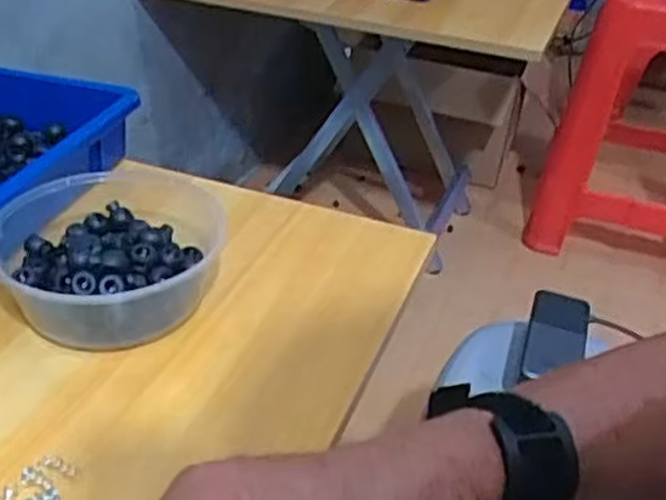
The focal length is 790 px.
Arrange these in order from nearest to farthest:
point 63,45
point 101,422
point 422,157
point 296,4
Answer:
1. point 101,422
2. point 296,4
3. point 63,45
4. point 422,157

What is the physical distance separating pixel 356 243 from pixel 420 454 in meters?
0.316

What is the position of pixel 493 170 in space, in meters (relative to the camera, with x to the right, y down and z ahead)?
(0.329, -0.164, 1.639)

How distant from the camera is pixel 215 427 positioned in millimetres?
434

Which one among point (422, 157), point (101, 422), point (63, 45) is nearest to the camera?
point (101, 422)

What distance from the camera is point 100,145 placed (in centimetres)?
60.8

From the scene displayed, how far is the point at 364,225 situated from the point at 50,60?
843 mm

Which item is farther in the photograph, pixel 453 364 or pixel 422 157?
pixel 422 157

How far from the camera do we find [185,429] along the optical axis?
1.405 ft

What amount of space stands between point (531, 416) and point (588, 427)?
0.028 metres

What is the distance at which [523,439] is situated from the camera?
11.95 inches

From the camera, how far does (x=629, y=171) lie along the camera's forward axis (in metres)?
1.651

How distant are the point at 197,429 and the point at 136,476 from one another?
4.4 centimetres

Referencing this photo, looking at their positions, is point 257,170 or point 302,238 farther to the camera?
point 257,170

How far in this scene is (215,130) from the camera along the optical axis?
1.482 meters

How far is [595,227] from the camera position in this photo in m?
1.479

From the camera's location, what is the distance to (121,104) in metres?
0.629

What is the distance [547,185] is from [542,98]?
9.82 inches

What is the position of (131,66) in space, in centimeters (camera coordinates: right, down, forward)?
(-32.3, -29.5, 125.2)

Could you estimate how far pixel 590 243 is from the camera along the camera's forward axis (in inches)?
57.78

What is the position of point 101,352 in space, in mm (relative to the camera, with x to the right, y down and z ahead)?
(-138, 61, 469)

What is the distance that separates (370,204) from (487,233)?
0.251 metres

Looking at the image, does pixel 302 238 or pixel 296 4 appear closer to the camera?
pixel 302 238
